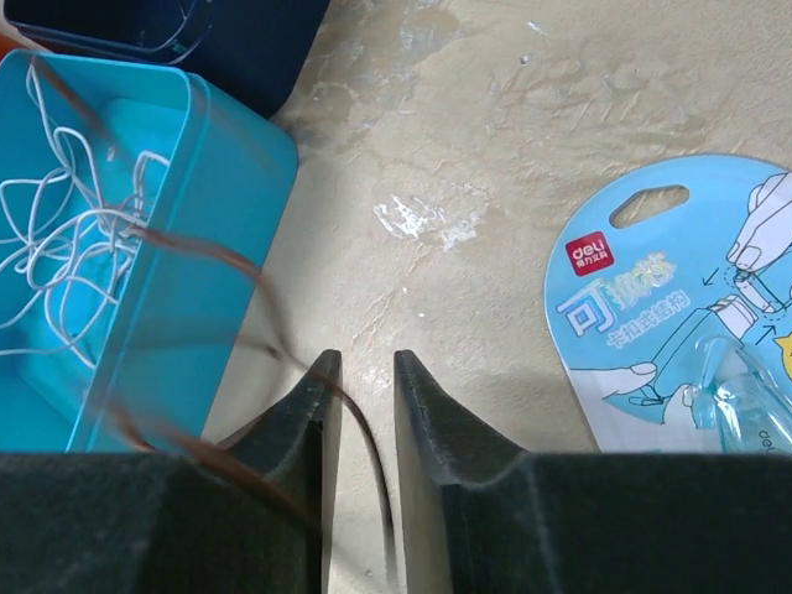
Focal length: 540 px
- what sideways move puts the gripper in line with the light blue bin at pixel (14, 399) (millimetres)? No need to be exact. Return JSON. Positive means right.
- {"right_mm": -199}
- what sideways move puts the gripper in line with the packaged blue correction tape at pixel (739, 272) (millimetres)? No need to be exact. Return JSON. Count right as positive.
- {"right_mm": 103}
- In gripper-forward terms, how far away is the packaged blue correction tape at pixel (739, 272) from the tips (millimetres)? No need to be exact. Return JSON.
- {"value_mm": 17}
